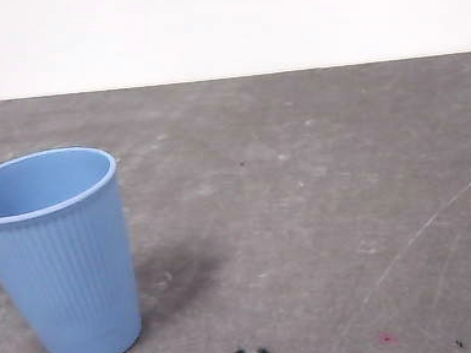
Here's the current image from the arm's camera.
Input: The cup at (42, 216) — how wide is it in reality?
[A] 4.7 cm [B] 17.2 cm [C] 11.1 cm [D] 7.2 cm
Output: D
